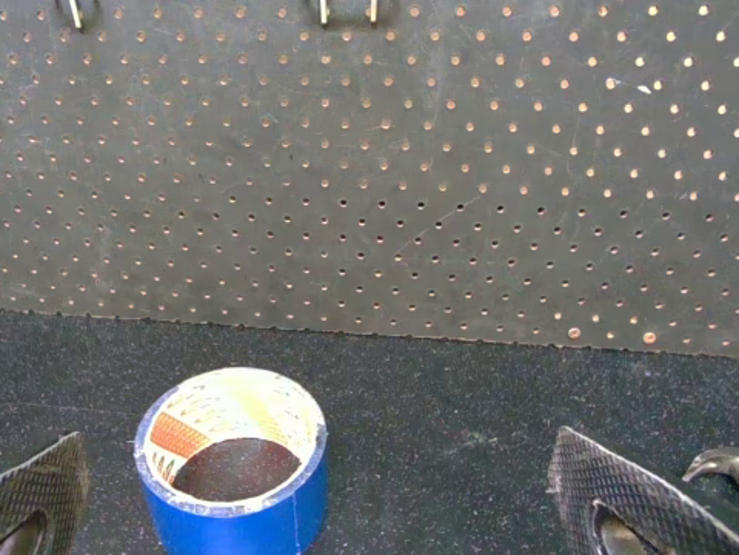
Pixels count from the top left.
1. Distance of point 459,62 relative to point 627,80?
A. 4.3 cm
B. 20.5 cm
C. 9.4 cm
C
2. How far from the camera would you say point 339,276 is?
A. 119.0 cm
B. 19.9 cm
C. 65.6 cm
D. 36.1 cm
D
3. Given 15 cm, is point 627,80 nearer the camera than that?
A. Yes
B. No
B
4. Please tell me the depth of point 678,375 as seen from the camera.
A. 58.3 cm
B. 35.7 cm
B
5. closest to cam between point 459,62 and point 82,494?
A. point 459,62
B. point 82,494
B
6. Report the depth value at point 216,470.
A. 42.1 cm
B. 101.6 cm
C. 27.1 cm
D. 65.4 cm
C
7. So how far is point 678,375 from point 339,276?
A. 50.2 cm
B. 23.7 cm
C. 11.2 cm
B
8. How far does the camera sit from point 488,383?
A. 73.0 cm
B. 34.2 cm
B
